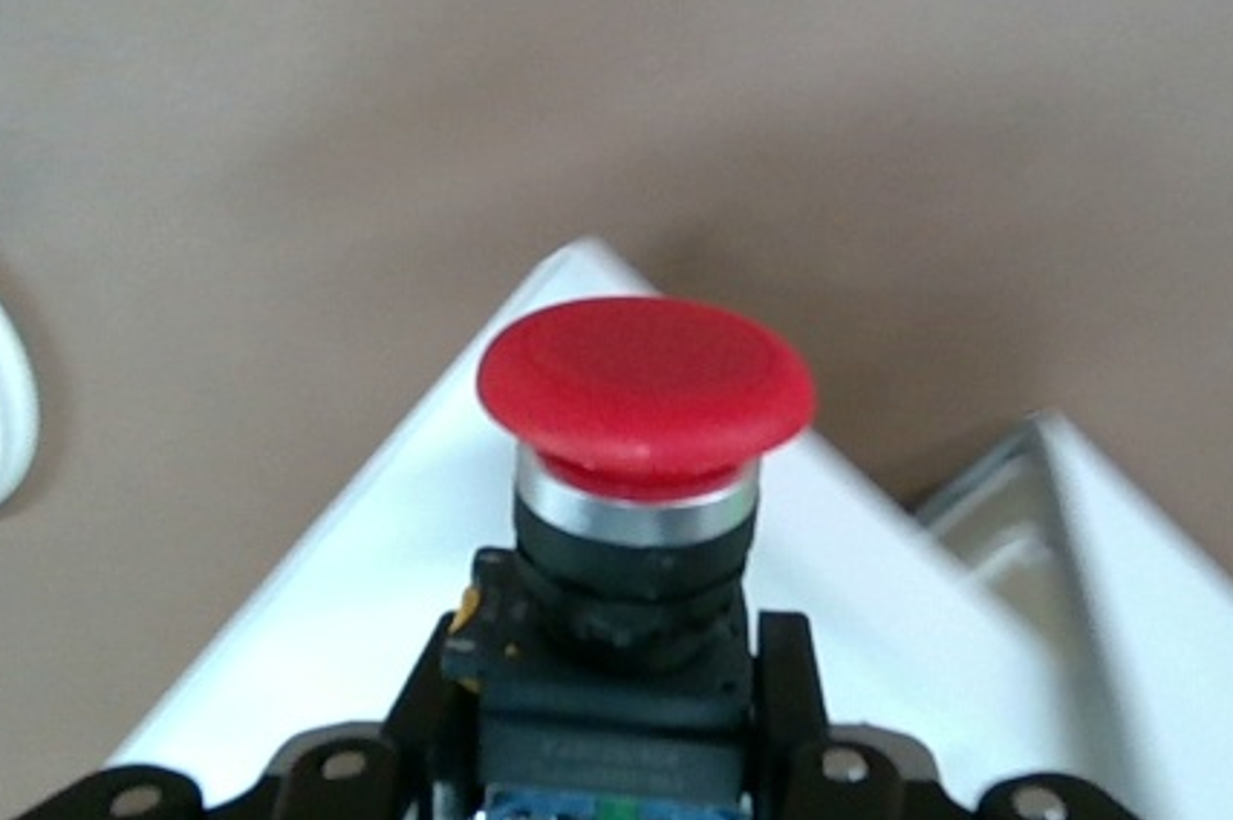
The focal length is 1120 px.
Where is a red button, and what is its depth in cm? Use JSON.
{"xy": [642, 399], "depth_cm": 12.5}
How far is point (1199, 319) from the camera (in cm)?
39.4
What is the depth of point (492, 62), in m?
0.41
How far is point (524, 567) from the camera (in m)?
0.13
